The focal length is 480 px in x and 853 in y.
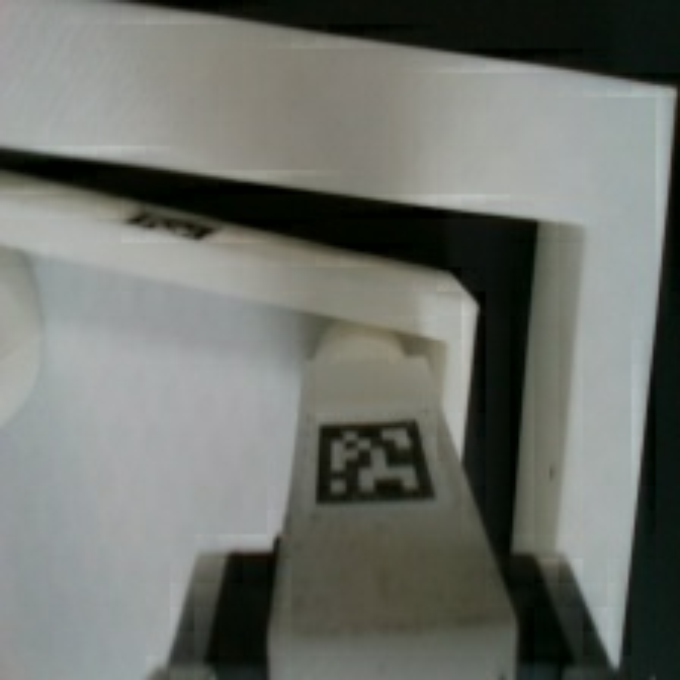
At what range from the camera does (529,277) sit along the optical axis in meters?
0.152

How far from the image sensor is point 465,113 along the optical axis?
11.8 centimetres

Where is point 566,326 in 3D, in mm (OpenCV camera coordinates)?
(59, -1, 129)

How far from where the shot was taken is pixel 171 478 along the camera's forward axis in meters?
0.157

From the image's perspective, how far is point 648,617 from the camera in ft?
0.539

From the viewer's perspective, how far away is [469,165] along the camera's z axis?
4.70 inches

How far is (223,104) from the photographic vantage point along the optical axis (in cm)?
11.7

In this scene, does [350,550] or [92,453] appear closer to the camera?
[350,550]

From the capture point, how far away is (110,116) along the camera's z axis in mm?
117

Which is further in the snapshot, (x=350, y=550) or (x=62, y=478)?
(x=62, y=478)

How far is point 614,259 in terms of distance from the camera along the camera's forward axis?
122mm

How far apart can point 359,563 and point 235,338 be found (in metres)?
0.095

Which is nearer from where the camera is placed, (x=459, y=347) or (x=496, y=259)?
(x=459, y=347)

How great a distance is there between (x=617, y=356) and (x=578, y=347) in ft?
0.034

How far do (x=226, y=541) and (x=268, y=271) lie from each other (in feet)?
0.204

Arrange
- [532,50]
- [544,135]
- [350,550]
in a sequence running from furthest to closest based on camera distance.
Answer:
1. [532,50]
2. [544,135]
3. [350,550]

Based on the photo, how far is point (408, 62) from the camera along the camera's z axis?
0.116m

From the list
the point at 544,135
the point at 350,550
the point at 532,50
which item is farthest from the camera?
the point at 532,50

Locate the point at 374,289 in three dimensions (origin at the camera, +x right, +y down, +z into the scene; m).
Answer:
(0.008, -0.006, 0.123)

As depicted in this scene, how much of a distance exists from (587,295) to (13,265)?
0.164 metres

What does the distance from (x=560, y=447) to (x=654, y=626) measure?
7.2cm

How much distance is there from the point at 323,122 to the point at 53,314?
0.314 feet

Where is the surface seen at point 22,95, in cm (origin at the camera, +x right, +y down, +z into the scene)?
(-7.8, -3.3, 11.6)
